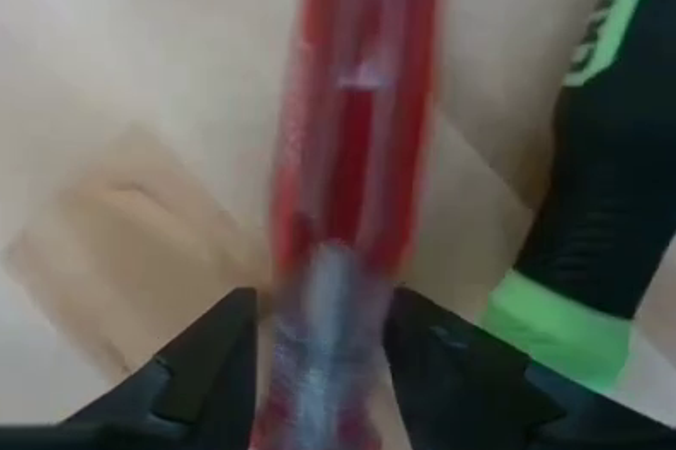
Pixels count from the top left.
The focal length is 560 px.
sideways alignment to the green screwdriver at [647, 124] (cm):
right: 4.6
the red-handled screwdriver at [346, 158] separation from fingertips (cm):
3.3
